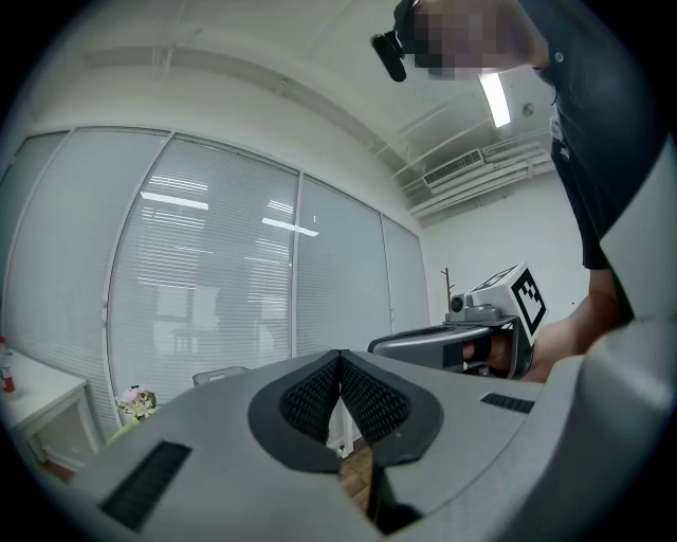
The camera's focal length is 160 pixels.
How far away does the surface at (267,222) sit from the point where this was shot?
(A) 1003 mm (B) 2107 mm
(A) 1003 mm
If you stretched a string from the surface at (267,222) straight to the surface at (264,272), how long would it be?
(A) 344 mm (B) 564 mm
(A) 344 mm
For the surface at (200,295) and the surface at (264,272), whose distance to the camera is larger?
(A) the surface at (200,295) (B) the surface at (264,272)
(B) the surface at (264,272)
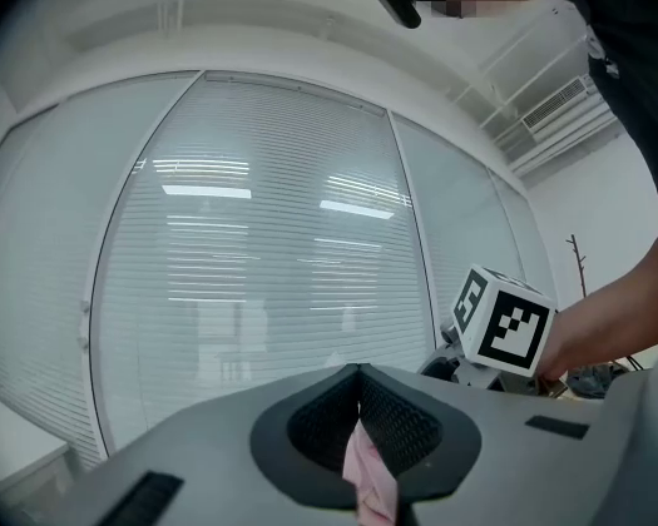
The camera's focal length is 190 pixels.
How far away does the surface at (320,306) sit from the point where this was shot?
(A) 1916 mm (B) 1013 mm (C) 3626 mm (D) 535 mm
(D) 535 mm
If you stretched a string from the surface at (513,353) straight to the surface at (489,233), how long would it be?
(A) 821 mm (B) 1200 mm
(B) 1200 mm
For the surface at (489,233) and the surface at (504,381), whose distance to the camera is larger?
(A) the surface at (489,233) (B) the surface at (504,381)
(A) the surface at (489,233)
